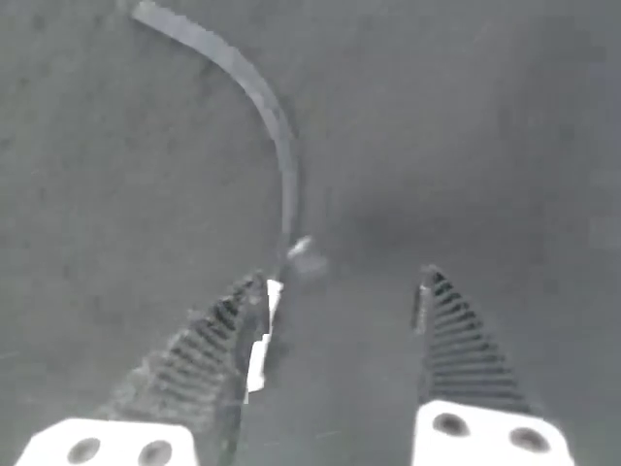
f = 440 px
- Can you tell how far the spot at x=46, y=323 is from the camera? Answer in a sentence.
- From the lens, the spot at x=46, y=323 is about 16.7 cm away.
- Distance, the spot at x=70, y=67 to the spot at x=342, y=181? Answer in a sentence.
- The 3D distance between the spot at x=70, y=67 and the spot at x=342, y=181 comes to 10.8 cm.
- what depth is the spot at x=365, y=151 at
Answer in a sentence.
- In camera coordinates, the spot at x=365, y=151 has a depth of 17.1 cm.
